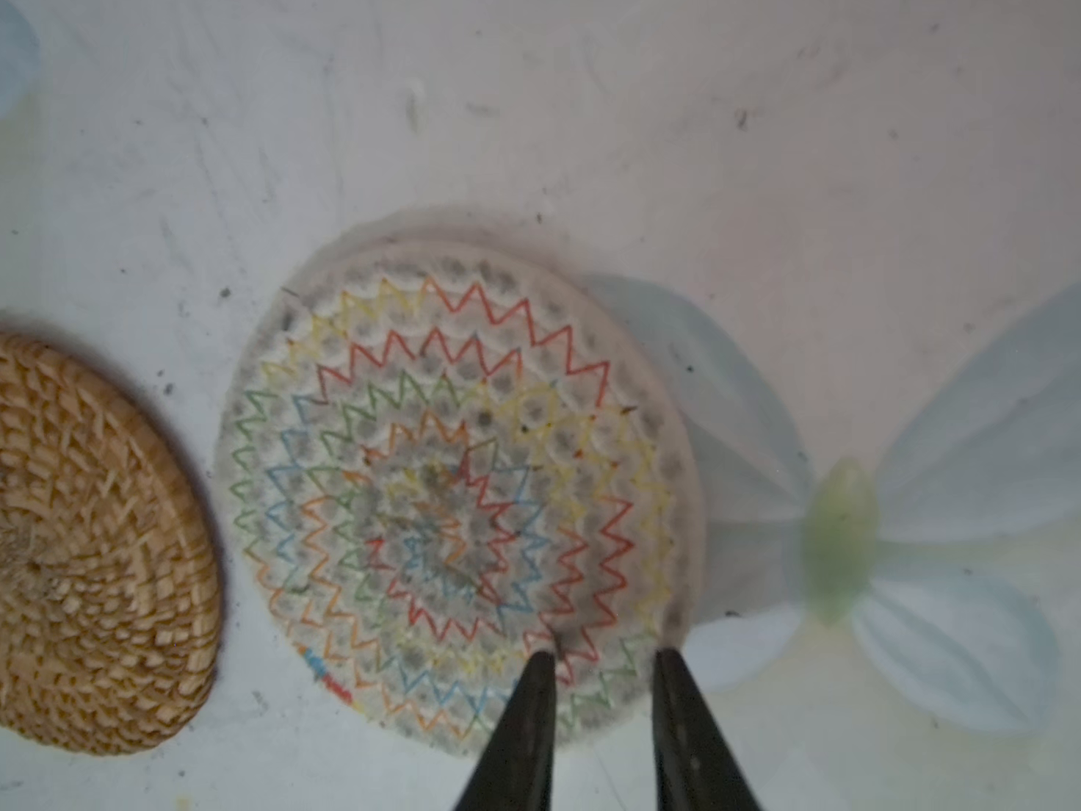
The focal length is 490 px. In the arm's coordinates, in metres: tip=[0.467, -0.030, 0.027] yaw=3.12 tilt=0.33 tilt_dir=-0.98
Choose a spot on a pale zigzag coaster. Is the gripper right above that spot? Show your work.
Pale zigzag coaster: at (446, 479)
Spot straight below the gripper: (605, 643)
Gap right in the image ≈ -0.034 m
Gap up in the image ≈ 0.032 m
Image right, in the arm's axes = (cos(yaw), sin(yaw)) = (cos(3.12), sin(3.12)) = (-1.000, 0.022)
Image up, in the arm's axes = (-sin(yaw), cos(yaw)) = (-0.022, -1.000)
Move = gap right × image right + gap up × image up = -0.034 × (-1.000, 0.022) + 0.032 × (-0.022, -1.000) = (0.033, -0.033) m
New position = tip + move = (0.467, -0.030) + (0.033, -0.033) = (0.500, -0.063) m
Length of the move = √(0.033² + (-0.033)²) = 0.047 m
Lined up (within 0.02 m)? 0.047 ≥ 0.02, so no
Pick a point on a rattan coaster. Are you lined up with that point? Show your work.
Rattan coaster: at (41, 540)
Spot straight below the gripper: (605, 643)
Gap right in the image ≈ -0.143 m
Gap up in the image ≈ 0.011 m
Image right, in the arm's axes = (cos(yaw), sin(yaw)) = (cos(3.12), sin(3.12)) = (-1.000, 0.022)
Image up, in the arm's axes = (-sin(yaw), cos(yaw)) = (-0.022, -1.000)
Move = gap right × image right + gap up × image up = -0.143 × (-1.000, 0.022) + 0.011 × (-0.022, -1.000) = (0.143, -0.014) m
New position = tip + move = (0.467, -0.030) + (0.143, -0.014) = (0.610, -0.044) m
Length of the move = √(0.143² + (-0.014)²) = 0.144 m
Lined up (within 0.02 m)? 0.144 ≥ 0.02, so no
